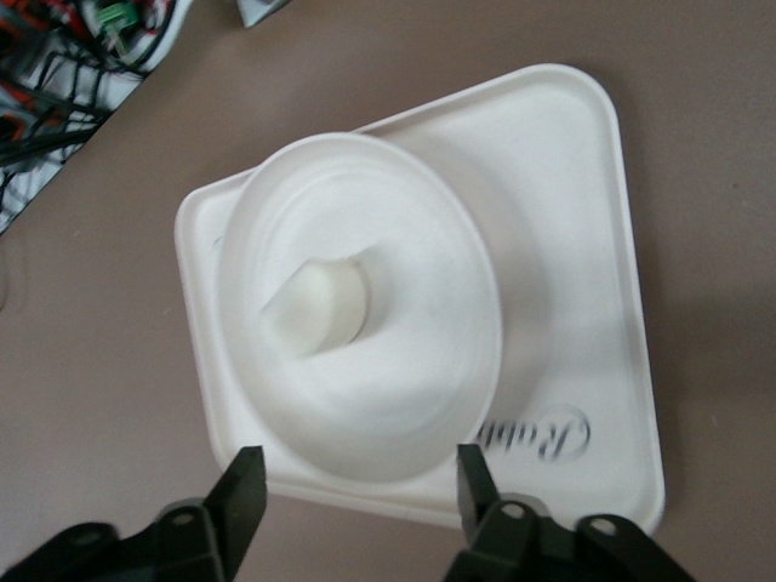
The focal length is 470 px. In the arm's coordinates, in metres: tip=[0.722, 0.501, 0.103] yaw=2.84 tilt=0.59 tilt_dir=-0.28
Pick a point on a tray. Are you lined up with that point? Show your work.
Tray: pixel (524, 142)
Going straight down, the gripper lands at: (477, 383)
Error right in the picture ≈ 0.023 m
Error up in the picture ≈ 0.122 m
Picture right, in the arm's axes = (cos(yaw), sin(yaw)) = (cos(2.84), sin(2.84)) = (-0.955, 0.297)
Picture up, in the arm's axes = (-sin(yaw), cos(yaw)) = (-0.297, -0.955)
Move = error right · picture right + error up · picture up = 0.023 · (-0.955, 0.297) + 0.122 · (-0.297, -0.955) = (-0.058, -0.110) m
Target = tip + move = (0.722, 0.501) + (-0.058, -0.110) = (0.664, 0.391) m
Distance to move = √((-0.058)² + (-0.110)²) = 0.124 m
Lined up (within 0.02 m)? 0.124 ≥ 0.02, so no
